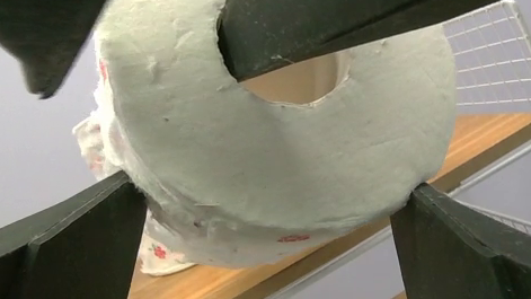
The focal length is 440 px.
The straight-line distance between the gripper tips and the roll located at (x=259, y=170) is 4 centimeters.
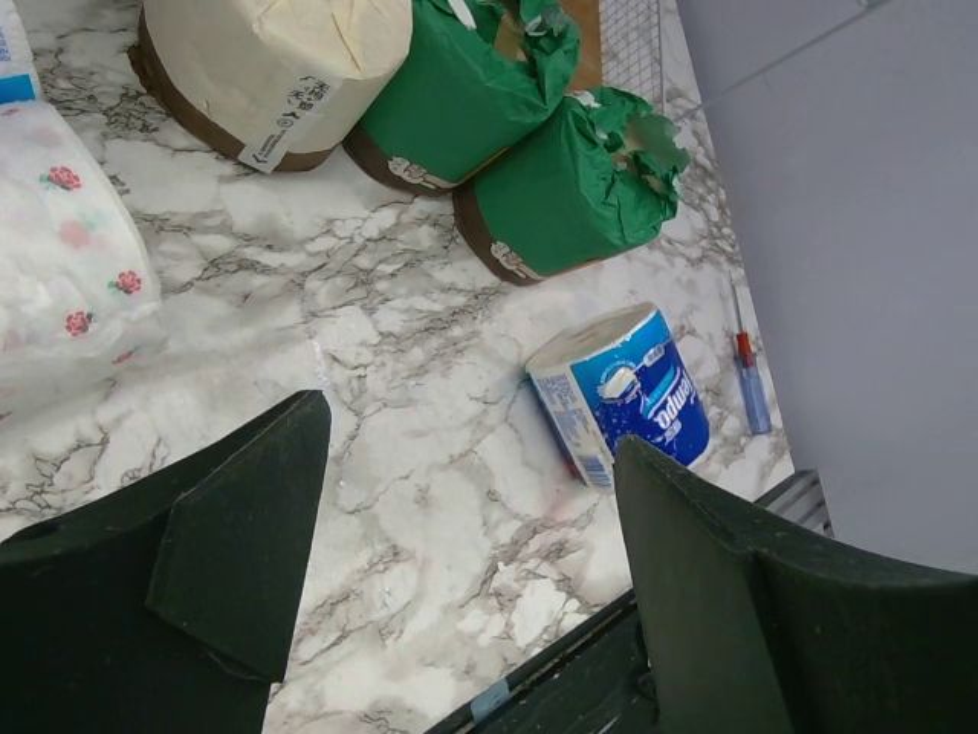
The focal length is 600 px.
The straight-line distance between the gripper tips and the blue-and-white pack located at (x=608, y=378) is 27 centimeters.
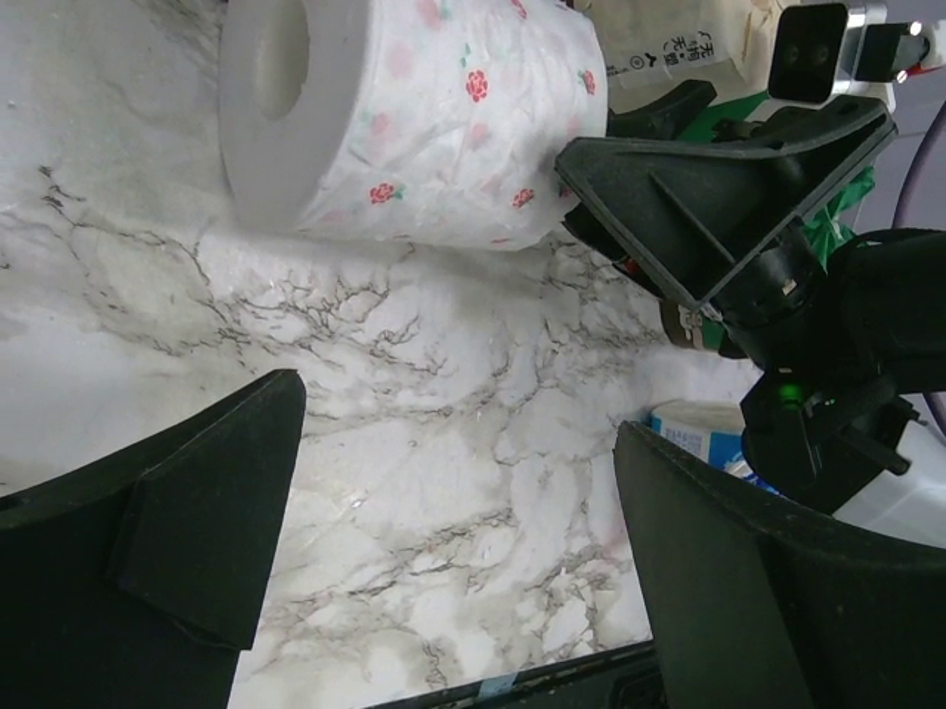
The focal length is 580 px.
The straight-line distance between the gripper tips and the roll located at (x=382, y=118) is 9 centimeters.
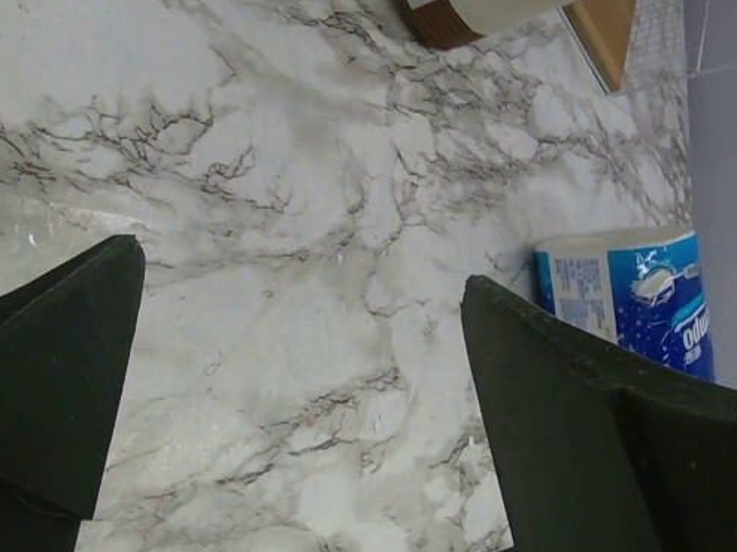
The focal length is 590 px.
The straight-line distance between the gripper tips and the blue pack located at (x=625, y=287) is 31 centimeters.
